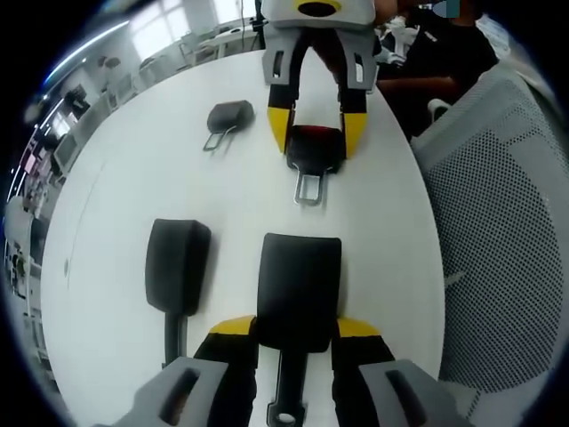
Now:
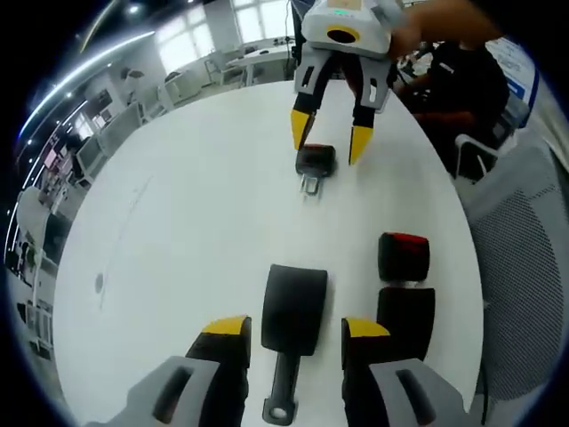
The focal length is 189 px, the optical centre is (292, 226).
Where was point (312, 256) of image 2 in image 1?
[204, 207]
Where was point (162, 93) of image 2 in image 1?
[136, 81]
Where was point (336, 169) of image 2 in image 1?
[250, 122]
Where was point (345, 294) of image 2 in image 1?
[230, 246]
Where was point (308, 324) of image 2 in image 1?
[177, 274]
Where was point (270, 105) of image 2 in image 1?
[213, 76]
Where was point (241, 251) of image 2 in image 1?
[151, 210]
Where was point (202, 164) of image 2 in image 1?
[142, 139]
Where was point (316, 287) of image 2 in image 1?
[184, 234]
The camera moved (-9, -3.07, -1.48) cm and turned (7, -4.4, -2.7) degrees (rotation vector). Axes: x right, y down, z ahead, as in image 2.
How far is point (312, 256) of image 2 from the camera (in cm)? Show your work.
Same point in image 1: (204, 207)
Lens distortion: too large to triangulate
Depth by eye ≈ 18.6 cm
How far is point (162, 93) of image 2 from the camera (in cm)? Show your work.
Same point in image 1: (136, 81)
Lens distortion: too large to triangulate
Depth by eye ≈ 146.3 cm
